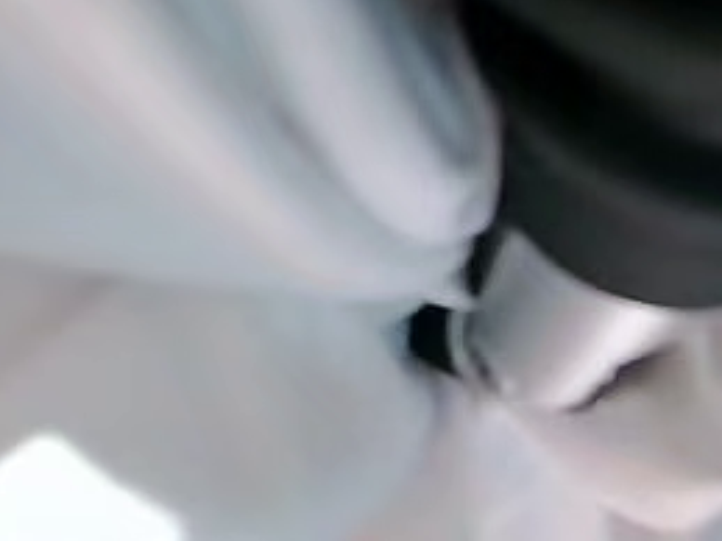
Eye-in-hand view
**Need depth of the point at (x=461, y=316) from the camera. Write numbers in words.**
Nine centimetres

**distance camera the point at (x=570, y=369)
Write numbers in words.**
Ten centimetres

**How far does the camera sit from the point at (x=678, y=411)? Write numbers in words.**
Ten centimetres

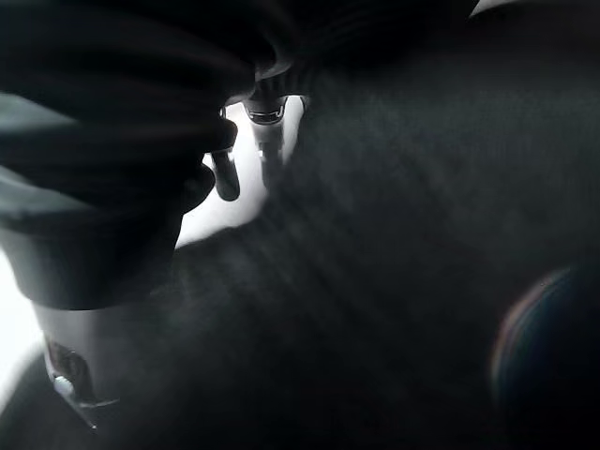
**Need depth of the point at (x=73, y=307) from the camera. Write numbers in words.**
Seven centimetres

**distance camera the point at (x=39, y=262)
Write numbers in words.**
Six centimetres

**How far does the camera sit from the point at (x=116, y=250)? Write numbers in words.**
Seven centimetres

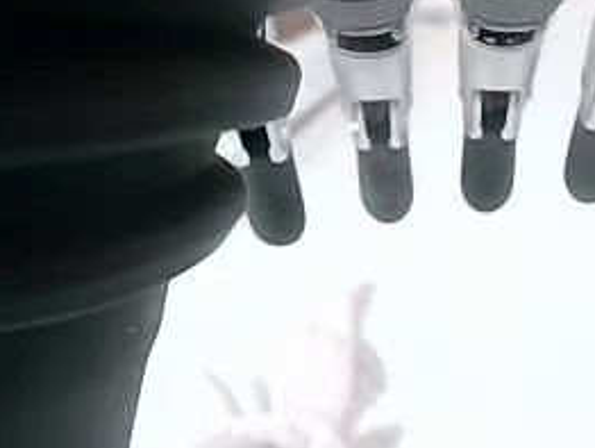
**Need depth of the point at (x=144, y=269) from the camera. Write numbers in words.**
Seven centimetres

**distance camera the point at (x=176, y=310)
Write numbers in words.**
Fifty-nine centimetres

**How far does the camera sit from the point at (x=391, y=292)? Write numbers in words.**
Forty centimetres

